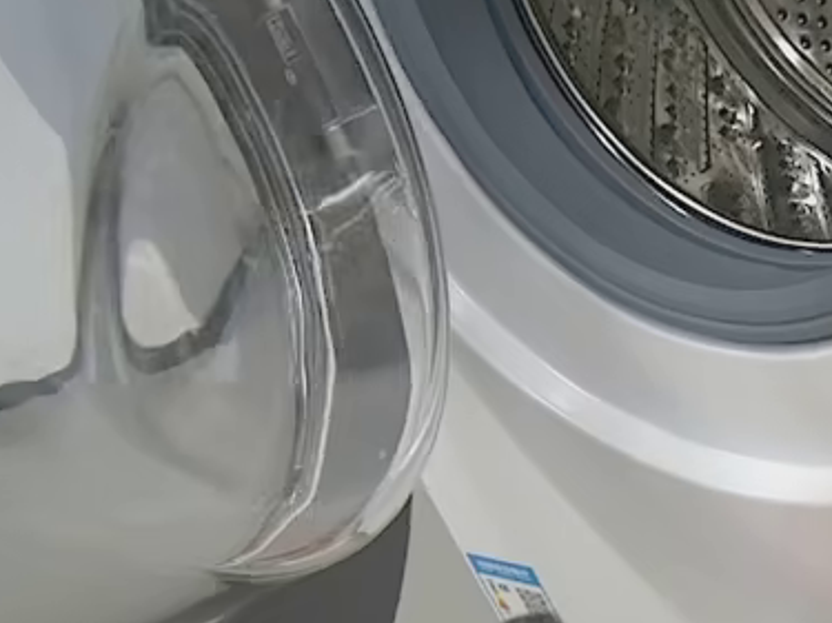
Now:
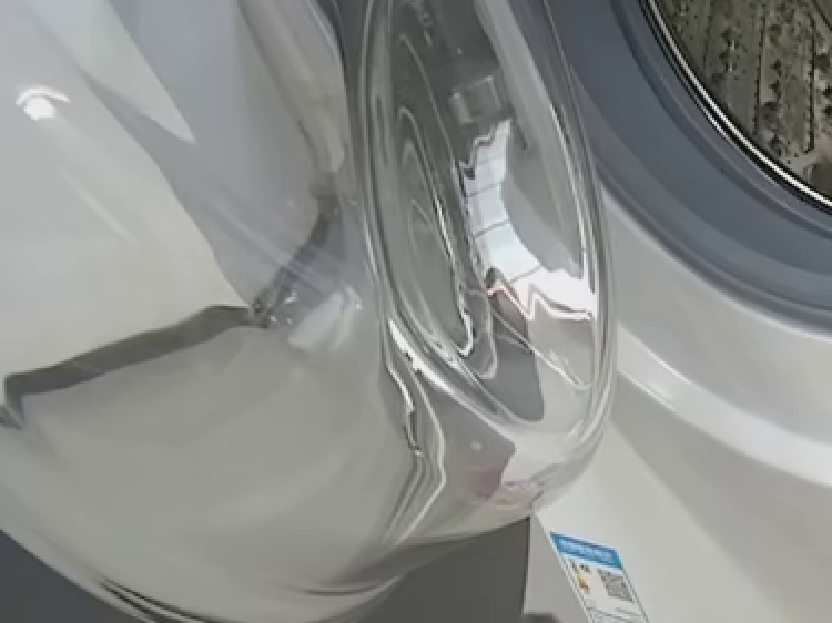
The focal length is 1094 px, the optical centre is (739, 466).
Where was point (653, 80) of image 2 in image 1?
[543, 106]
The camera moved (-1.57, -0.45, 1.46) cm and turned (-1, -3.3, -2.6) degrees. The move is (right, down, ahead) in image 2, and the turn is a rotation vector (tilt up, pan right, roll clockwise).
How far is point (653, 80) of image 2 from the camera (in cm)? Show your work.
In image 1: (543, 106)
Lens distortion: small
Corrected for the turn = (543, 106) rotated by (1, 3.3, 2.6) degrees = (623, 81)
Shift in x = 623 - 653 = -30 px
Pixels from centre = 623 - 739 = -116 px
Depth = (focal length * move right - pixels from centre * move ahead) / shift = (1094 * (-1.57) - (-116) * 1.46) / (-30) = (-1717.58 - (-169.36)) / (-30) = -1548.22 / (-30) = 51.6 cm
